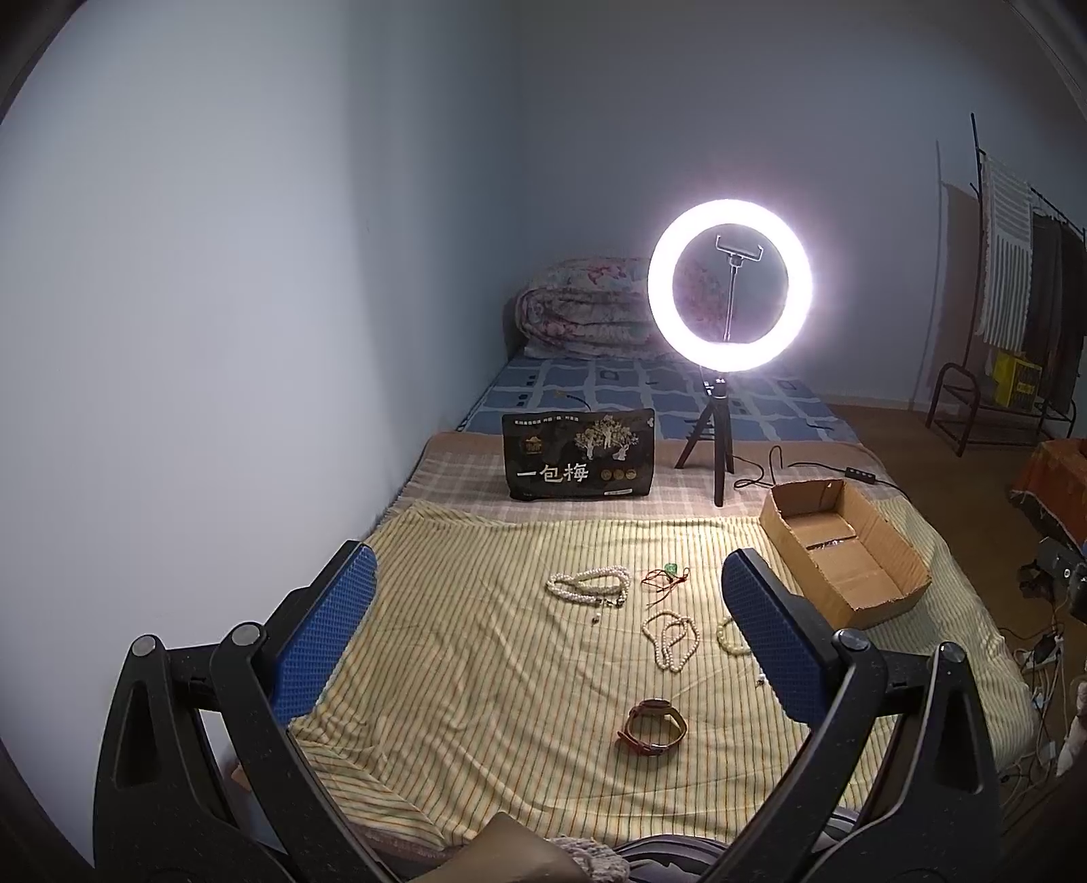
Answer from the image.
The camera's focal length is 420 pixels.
Answer true or false: the black bag at (560, 455) would be the longer one if set beside the wristwatch. -> true
Would it be wrong to call the wristwatch the smaller one compared with the black bag at (560, 455)? -> no
